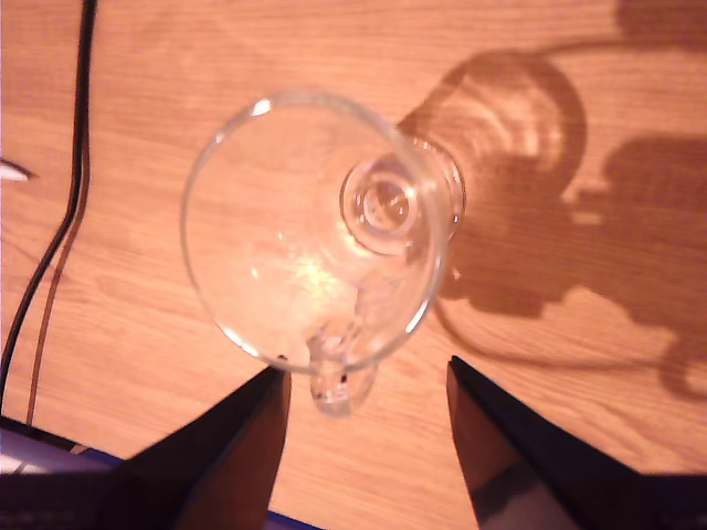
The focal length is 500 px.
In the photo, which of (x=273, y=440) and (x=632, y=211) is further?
(x=632, y=211)

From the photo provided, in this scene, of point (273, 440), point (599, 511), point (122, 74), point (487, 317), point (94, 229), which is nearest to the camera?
point (599, 511)

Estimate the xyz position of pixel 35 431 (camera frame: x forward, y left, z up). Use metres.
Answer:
(0.300, 0.193, -0.099)

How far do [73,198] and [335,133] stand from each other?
14.2 cm

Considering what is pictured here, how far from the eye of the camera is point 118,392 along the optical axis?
27.6 cm

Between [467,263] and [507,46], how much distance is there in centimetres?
8.8

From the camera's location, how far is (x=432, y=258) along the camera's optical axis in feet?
0.72

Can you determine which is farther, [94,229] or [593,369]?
[94,229]

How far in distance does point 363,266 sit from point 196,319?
93mm

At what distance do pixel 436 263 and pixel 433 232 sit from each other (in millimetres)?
14

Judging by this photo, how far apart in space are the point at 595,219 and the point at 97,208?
23.5 centimetres

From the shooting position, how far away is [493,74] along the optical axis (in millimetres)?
201

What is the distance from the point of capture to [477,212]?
0.21 m

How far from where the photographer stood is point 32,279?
0.859ft

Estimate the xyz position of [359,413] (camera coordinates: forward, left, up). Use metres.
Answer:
(0.242, 0.000, -0.072)

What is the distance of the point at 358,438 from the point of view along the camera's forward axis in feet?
0.80

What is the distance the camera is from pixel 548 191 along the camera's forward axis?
20.4cm

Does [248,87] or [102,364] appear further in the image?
[102,364]

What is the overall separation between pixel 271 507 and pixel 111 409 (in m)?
0.10

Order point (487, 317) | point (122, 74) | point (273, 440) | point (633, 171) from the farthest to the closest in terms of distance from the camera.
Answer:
1. point (122, 74)
2. point (487, 317)
3. point (633, 171)
4. point (273, 440)

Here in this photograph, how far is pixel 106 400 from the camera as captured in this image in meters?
0.28

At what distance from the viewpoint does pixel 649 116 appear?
0.19 meters

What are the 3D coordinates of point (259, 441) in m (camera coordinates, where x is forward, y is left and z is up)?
(0.102, 0.020, -0.036)
